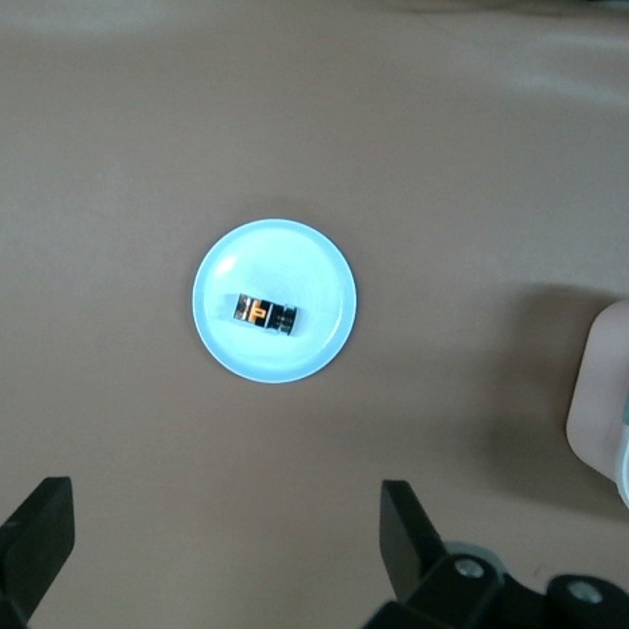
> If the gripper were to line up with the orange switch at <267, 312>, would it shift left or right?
right
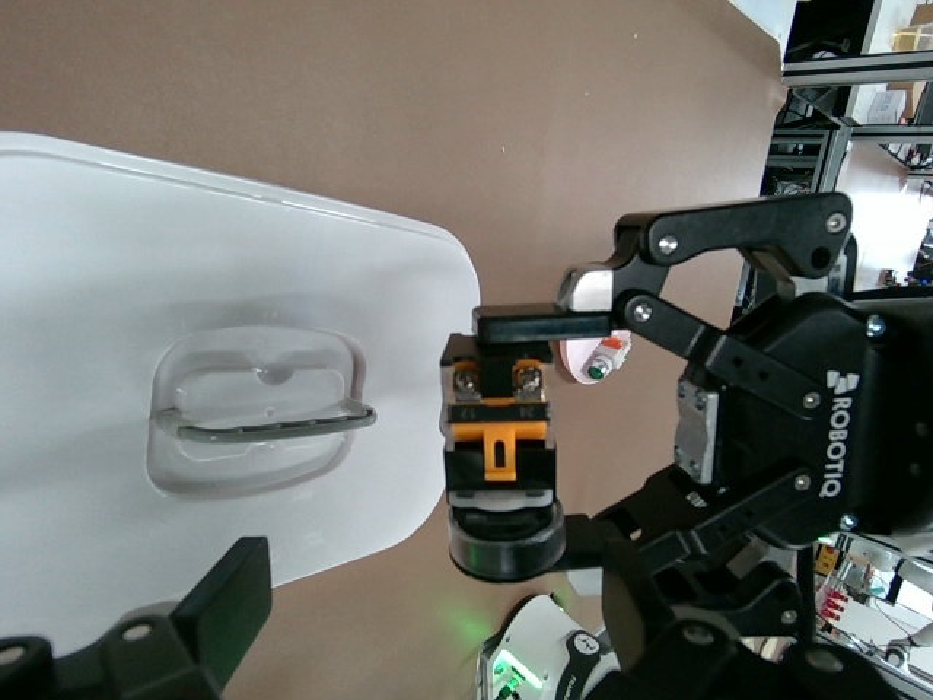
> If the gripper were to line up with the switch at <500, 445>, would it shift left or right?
right
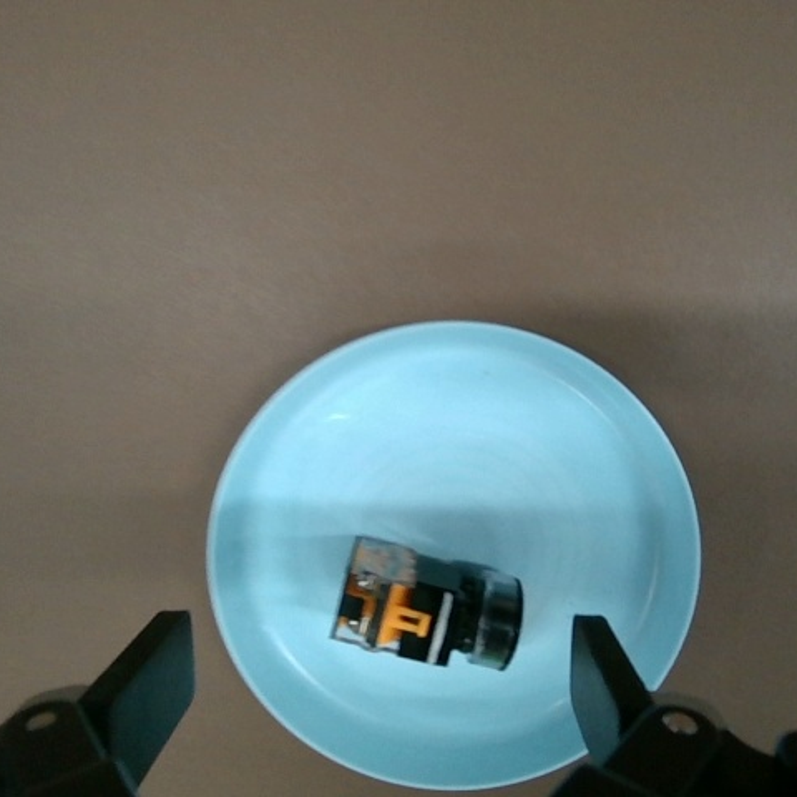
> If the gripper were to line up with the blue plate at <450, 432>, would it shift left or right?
right
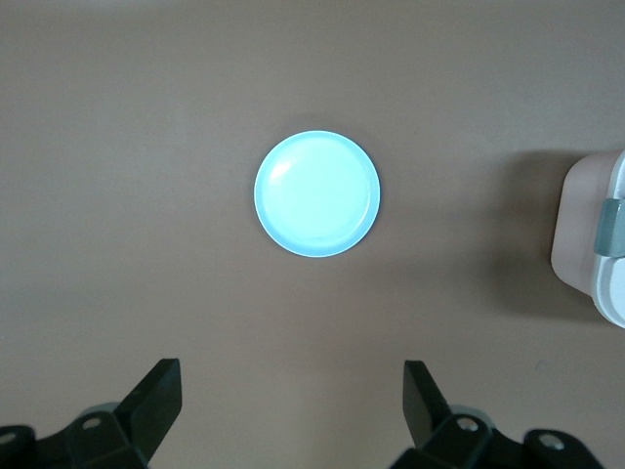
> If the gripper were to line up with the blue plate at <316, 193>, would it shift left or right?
right
